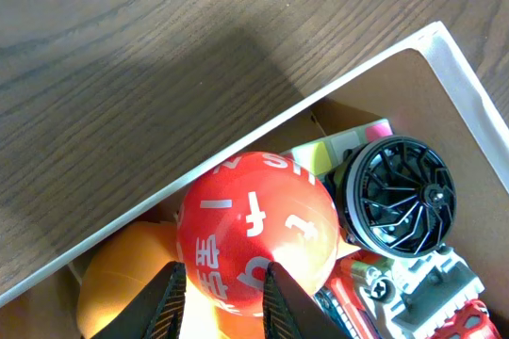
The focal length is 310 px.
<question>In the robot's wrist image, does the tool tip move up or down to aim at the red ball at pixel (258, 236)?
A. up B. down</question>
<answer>A. up</answer>
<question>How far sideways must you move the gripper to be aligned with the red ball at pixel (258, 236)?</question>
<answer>1.4 centimeters right.</answer>
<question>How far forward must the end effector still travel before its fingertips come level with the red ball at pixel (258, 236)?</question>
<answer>0.6 centimeters.</answer>
